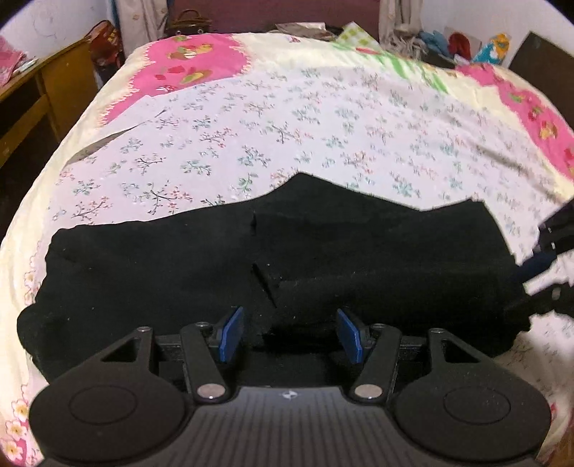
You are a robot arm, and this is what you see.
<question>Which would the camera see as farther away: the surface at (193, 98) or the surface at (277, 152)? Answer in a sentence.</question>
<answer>Of the pair the surface at (193, 98) and the surface at (277, 152), the one farther out is the surface at (193, 98).</answer>
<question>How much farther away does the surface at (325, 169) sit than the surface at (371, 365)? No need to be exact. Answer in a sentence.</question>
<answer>With the surface at (371, 365) set to zero depth, the surface at (325, 169) sits at 27 cm.</answer>
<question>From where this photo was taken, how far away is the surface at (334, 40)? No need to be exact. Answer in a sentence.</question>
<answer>The image puts the surface at (334, 40) at a depth of 139 cm.</answer>
